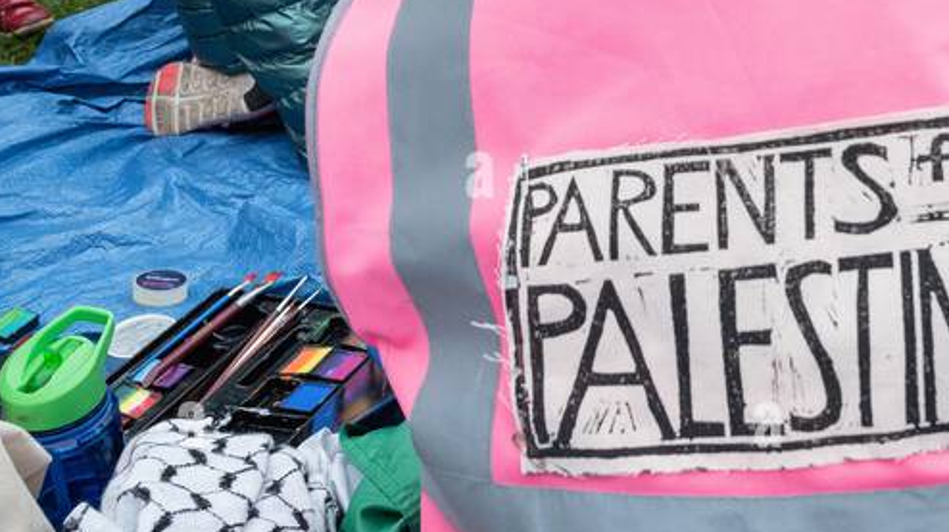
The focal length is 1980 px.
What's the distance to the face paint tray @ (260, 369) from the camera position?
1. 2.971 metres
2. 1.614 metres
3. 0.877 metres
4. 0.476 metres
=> 2
